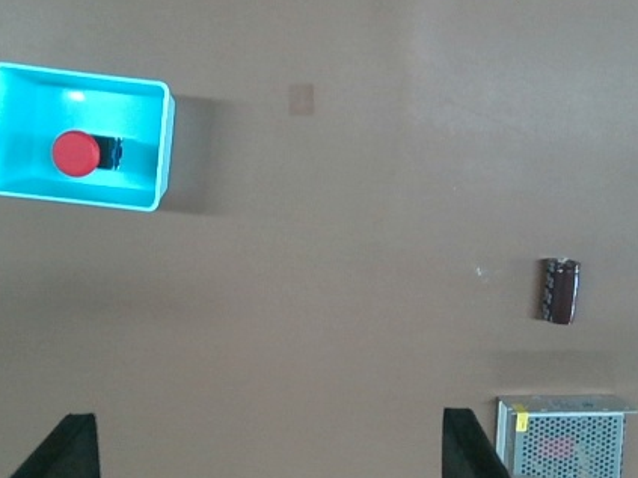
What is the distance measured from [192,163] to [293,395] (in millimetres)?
253

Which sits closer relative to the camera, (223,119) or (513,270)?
(223,119)

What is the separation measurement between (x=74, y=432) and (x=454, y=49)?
504 mm

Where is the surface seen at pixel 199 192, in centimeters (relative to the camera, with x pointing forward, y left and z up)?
(55.8, 11.4, 4.5)

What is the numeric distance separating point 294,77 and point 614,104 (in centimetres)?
31.5

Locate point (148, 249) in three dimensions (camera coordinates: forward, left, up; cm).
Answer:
(56.4, 16.5, -1.0)

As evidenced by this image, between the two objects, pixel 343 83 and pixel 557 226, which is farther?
pixel 557 226

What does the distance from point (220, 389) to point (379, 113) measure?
0.315 metres

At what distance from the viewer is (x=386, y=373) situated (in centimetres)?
60.2

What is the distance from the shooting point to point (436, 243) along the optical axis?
22.90 inches

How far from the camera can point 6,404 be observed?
58.3cm

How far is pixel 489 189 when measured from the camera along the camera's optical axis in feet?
1.887

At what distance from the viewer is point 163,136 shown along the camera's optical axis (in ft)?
1.586

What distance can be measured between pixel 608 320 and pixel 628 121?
0.665ft

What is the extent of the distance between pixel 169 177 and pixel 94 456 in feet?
1.401

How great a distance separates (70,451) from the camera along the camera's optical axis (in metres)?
0.134

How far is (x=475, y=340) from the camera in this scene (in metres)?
0.602

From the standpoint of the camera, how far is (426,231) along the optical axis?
1.899 feet

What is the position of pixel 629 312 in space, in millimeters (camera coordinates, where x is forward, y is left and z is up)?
(607, -319, -75)

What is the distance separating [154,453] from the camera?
60.2 centimetres
